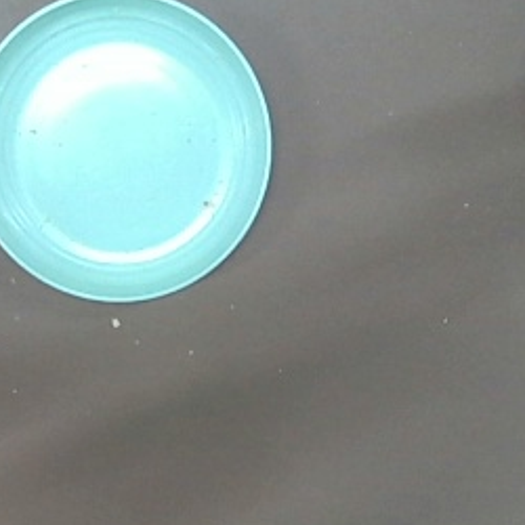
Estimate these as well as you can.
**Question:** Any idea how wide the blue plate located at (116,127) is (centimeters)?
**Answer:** around 19.8 cm

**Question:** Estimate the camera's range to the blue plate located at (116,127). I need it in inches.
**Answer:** around 21.1 in

